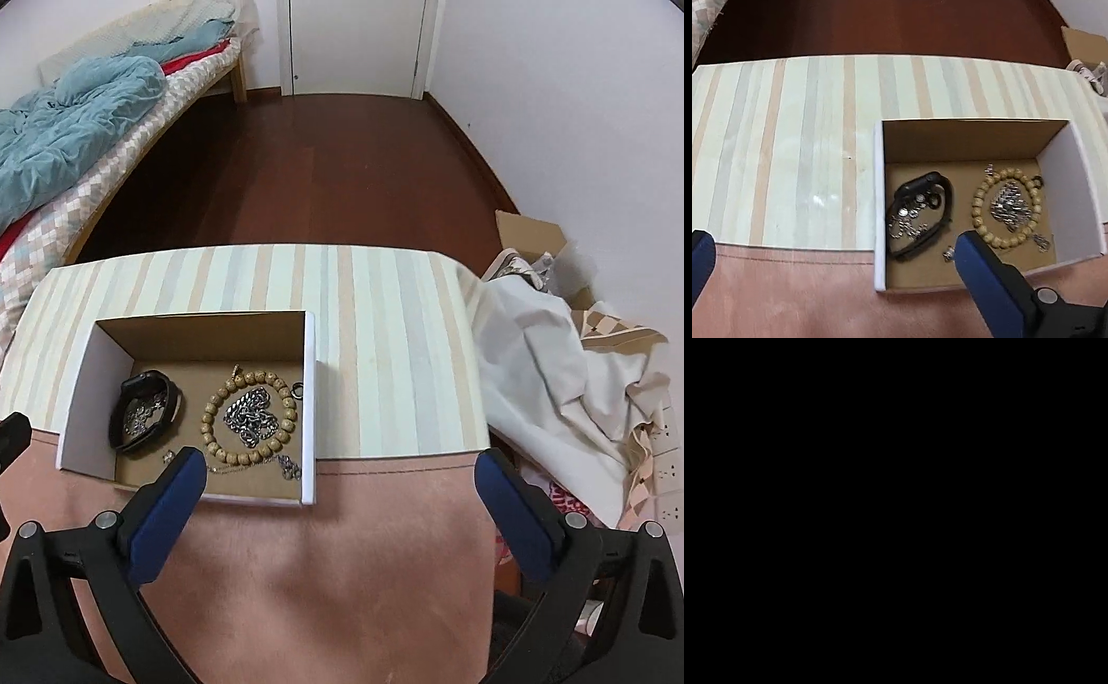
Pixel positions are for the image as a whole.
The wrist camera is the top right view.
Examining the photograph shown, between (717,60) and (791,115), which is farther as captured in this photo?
(717,60)

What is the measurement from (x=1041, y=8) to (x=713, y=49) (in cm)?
144.4

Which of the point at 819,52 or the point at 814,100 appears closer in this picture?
the point at 814,100

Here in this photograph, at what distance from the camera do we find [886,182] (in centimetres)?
27.0

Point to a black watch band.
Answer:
(922,222)

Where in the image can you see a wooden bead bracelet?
[1009,212]

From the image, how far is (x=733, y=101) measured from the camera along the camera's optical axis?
29.4cm

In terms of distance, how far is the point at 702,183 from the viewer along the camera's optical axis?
0.249m

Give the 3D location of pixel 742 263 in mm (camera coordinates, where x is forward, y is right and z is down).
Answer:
(226, -133, 86)

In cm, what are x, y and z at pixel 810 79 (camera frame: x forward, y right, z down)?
(31.4, -9.9, -10.1)

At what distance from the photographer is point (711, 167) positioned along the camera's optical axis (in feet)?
0.846

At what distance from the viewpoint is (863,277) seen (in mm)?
237

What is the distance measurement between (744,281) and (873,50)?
34.18 inches

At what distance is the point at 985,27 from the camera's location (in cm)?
105.6

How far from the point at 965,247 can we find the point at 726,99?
30.8cm

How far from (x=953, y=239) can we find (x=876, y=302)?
8.4 cm

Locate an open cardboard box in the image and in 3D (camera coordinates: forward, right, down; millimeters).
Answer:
[1079,176], at (227, 159, 10)

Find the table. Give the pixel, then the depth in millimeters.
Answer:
[773, 152], 273 millimeters

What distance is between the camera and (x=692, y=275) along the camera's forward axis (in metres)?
0.077

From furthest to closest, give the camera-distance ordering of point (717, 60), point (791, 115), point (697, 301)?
1. point (717, 60)
2. point (791, 115)
3. point (697, 301)

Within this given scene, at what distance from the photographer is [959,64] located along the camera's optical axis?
1.123 ft
